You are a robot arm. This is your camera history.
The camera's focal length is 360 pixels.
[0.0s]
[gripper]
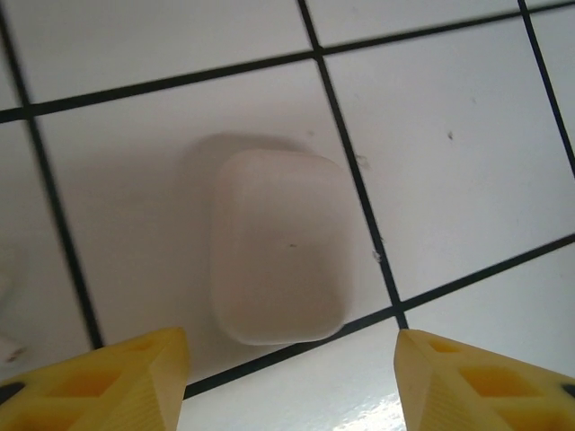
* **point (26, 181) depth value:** 10.9 centimetres
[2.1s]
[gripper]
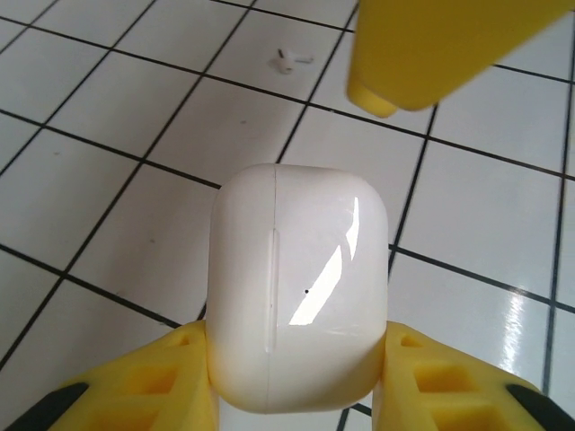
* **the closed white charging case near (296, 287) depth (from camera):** 7.8 centimetres
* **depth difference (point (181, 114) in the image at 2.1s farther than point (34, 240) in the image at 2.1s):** 4.6 centimetres
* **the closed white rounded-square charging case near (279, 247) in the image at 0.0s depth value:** 10.6 centimetres
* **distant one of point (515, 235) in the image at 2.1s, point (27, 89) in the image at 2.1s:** point (27, 89) in the image at 2.1s
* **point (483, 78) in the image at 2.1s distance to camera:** 30.2 centimetres
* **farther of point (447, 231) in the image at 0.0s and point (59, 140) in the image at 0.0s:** point (447, 231) in the image at 0.0s
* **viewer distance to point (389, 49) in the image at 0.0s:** 13.9 centimetres
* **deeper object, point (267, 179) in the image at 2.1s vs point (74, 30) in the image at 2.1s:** point (74, 30) in the image at 2.1s
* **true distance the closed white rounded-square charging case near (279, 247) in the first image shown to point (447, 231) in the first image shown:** 7.2 centimetres
